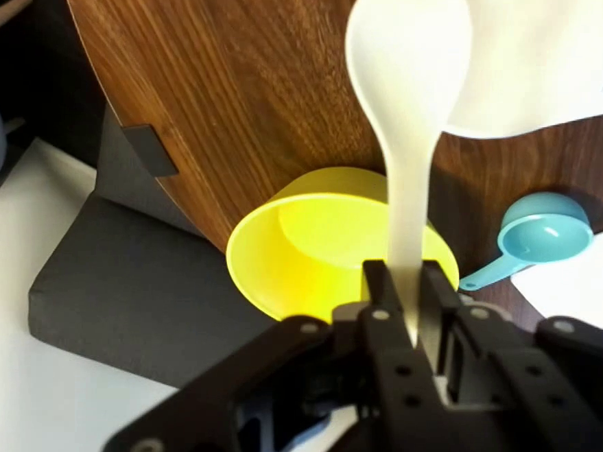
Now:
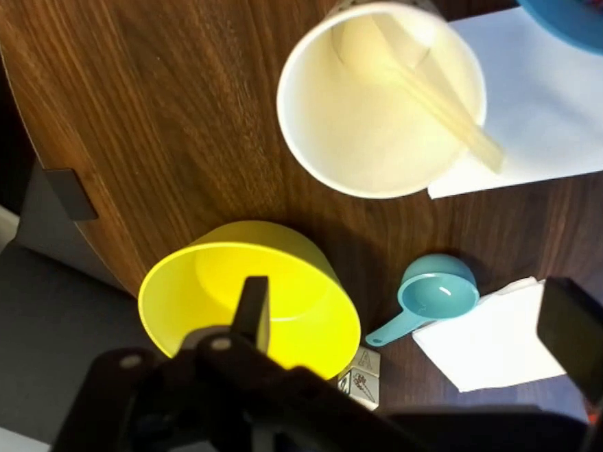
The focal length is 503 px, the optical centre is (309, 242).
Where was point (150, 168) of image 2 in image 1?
[228, 118]
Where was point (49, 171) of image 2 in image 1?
[127, 129]
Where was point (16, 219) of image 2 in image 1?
[93, 172]
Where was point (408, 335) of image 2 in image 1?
[506, 278]
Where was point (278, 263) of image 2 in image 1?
[368, 212]
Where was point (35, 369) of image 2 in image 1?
[126, 313]
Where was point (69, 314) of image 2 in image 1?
[151, 261]
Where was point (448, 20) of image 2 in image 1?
out of view
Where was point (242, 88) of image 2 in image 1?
[323, 22]
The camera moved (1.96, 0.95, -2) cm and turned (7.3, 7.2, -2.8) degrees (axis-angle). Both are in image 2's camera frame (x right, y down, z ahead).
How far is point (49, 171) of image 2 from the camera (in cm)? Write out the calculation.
Match in image 1: (127, 129)
Lens distortion: small
Corrected for the turn = (127, 129) rotated by (-7.3, -7.2, 2.8) degrees = (61, 180)
Shift in x = 61 - 49 = 12 px
Pixels from centre = 61 - 309 = -248 px
Depth = (focal length × move right - pixels from centre × move ahead) / shift = (503 × 1.96 - (-248) × (-2)) / 12 = (985.88 - 496) / 12 = 489.88 / 12 = 40.8 cm
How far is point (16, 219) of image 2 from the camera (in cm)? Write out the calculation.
Match in image 1: (93, 172)
Lens distortion: small
Corrected for the turn = (93, 172) rotated by (-7.3, -7.2, 2.8) degrees = (19, 222)
Shift in x = 19 - 16 = 3 px, too small to triangulate
Depth by eye ≈ 181.4 cm
